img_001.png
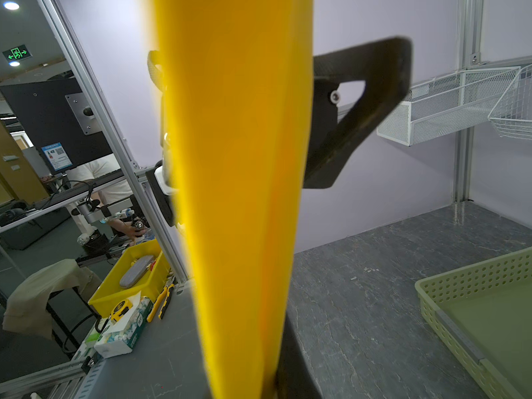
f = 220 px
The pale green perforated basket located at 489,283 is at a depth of 48 centimeters.
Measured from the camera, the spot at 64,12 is 51 centimeters away.
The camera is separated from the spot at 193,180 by 5 centimeters.
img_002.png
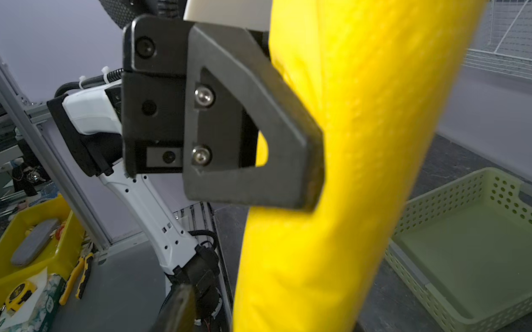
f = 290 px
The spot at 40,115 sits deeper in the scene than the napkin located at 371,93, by 55 centimeters.
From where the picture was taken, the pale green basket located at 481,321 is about 42 centimeters away.
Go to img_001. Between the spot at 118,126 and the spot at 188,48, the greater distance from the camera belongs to the spot at 118,126.
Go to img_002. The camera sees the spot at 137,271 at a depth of 70 centimeters.
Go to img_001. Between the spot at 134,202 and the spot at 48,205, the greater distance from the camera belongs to the spot at 134,202.
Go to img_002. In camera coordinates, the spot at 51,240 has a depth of 83 centimeters.
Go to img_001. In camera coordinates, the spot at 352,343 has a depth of 48 centimeters.
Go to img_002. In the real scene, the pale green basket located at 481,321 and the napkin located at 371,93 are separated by 51 centimeters, point to point.
